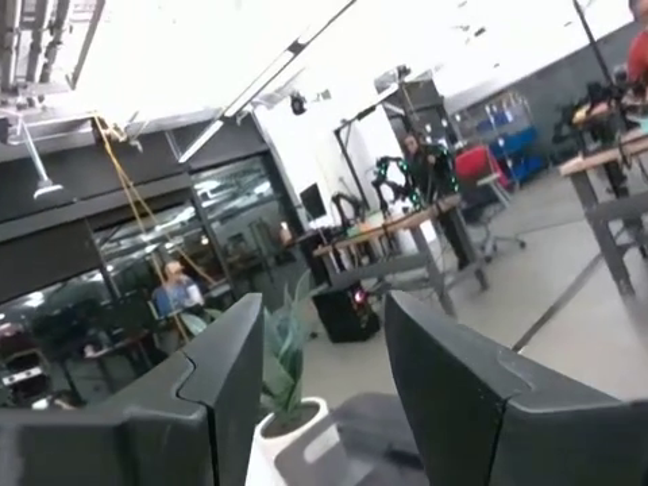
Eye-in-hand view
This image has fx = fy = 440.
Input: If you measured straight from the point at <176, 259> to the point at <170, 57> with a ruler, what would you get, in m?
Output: About 2.108 metres.
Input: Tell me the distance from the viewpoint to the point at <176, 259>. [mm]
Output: About 4846 millimetres.
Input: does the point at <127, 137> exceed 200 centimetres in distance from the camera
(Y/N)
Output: Y.
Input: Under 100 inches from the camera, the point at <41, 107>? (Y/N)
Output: N.
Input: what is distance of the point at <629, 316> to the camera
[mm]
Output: About 2452 millimetres.
